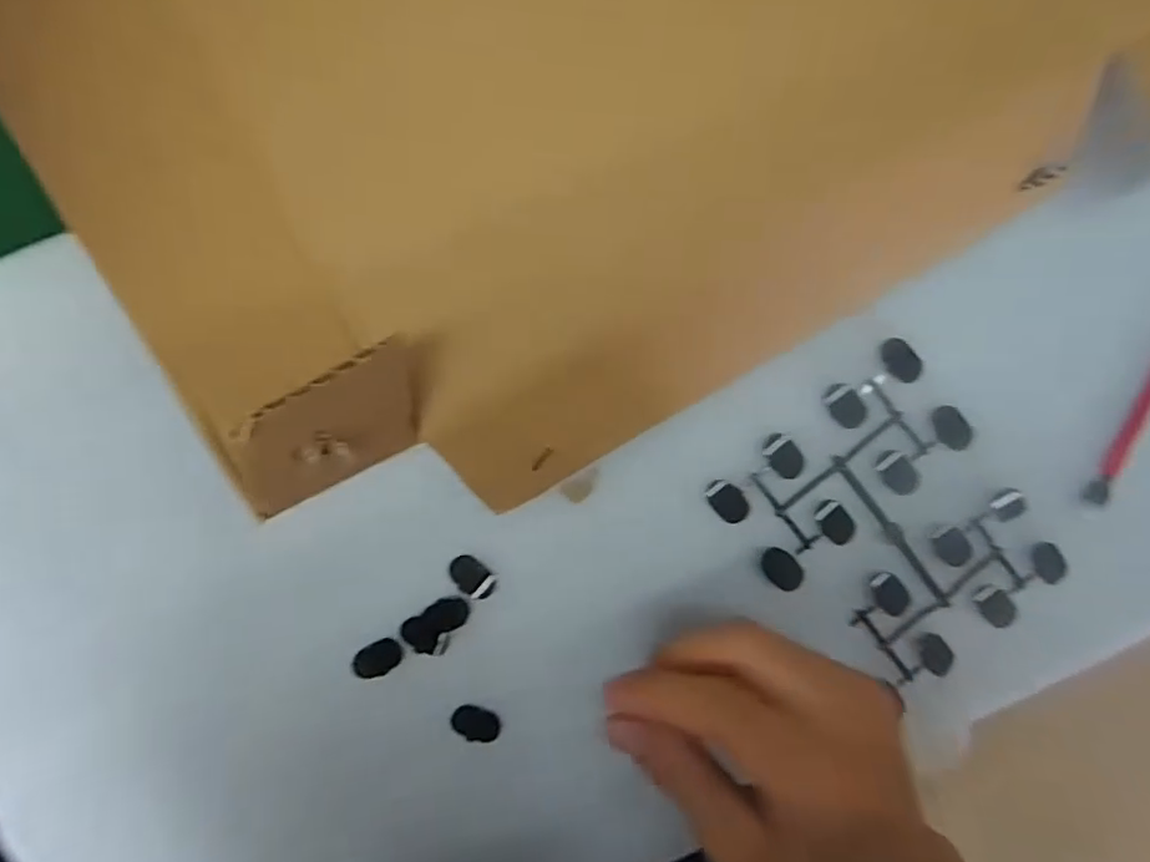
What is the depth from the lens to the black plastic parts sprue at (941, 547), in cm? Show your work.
Edge pixels: (823, 390), (1008, 626)
Actual size parallel to the image plane ≈ 12.0 cm
Apparent size = √((1008 - 823)² + (626 - 390)²) = 300 px
Focal length ≈ 700 px
Distance = focal length × actual size / apparent size = 700 × 12.0 / 300 = 28.0 cm
